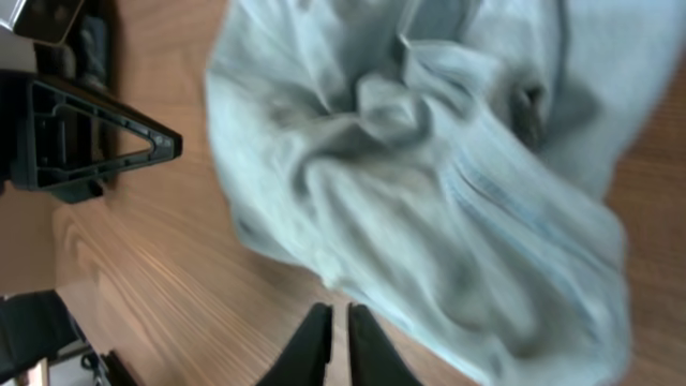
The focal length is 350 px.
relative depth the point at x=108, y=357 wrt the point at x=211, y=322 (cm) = 19.7
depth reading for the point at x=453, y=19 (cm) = 16.3
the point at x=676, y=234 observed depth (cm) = 12.2
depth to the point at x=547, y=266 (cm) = 13.5
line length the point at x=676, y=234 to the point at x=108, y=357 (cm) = 67.5
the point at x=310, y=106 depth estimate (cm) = 21.1
